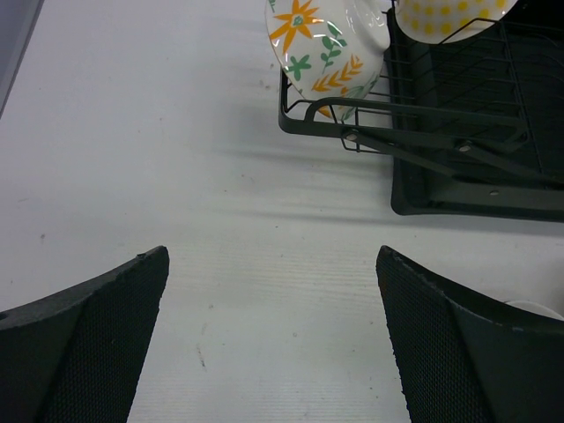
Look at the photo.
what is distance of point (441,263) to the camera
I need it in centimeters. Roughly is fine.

The camera is 41 cm from point (441,263).

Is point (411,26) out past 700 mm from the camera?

no

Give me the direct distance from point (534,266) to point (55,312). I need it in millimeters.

Around 504 mm, point to point.

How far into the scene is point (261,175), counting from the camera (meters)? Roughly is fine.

Its depth is about 0.42 m.

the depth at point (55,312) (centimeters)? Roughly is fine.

Maybe 8 cm.

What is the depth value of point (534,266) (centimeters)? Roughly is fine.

I'd say 43 cm.

